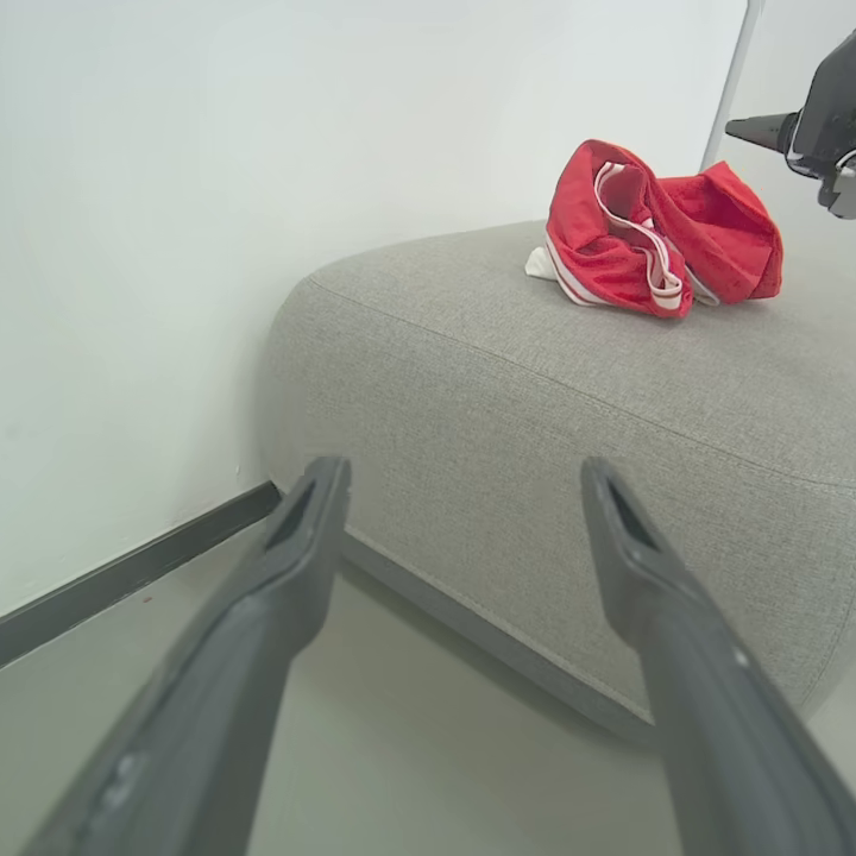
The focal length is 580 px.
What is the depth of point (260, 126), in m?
0.502
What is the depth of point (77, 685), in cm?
49.6
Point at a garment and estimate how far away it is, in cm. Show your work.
Pixel: (660, 241)
Endpoints: (549, 215), (781, 258)
Apparent size = sqrt((781 - 549)**2 + (258 - 215)**2) = 236 px
Real size ~ 20.1 cm
Depth = focal length * real size / apparent size = 580 * 20.1 / 236 = 49.4 cm
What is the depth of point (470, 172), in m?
0.760
